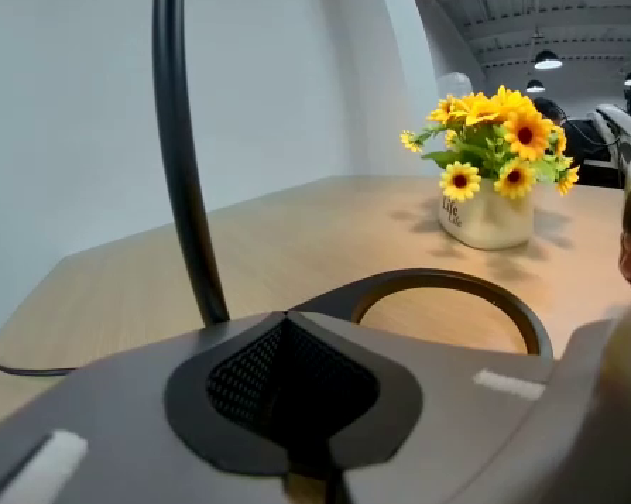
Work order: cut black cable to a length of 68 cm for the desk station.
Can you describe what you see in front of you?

A light wooden tabletop stands against a pale wall, with a white pot of yellow flowers toward the back. Closer to me is a grey surface with a dark mesh-lined opening, a black ring beside it and a thin black pole rising up. Hanging lamps are visible in the room beyond.

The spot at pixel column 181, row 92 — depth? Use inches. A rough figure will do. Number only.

2

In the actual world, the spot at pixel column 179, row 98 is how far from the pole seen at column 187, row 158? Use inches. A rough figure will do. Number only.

1

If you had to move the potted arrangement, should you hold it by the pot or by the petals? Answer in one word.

Pot

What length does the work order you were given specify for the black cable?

68 cm

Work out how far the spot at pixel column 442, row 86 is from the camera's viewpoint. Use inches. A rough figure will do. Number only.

53

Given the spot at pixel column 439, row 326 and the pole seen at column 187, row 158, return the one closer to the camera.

pole seen at column 187, row 158

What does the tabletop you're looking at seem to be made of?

It seems to be made of light wood or a wood-look laminate.

